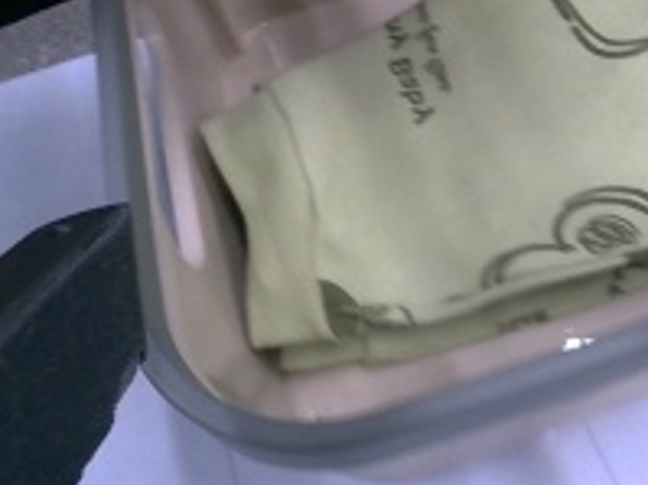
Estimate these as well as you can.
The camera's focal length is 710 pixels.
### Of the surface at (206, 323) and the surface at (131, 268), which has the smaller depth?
surface at (131, 268)

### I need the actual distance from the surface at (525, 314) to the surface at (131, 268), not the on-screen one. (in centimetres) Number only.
12.3

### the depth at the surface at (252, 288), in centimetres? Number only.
18.4

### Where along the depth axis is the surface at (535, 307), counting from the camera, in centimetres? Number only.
18.4

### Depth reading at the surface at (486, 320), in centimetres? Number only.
18.5

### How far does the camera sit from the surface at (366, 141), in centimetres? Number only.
19.2

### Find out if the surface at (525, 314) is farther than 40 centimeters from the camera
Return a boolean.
False

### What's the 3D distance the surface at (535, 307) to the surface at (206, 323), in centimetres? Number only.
8.5

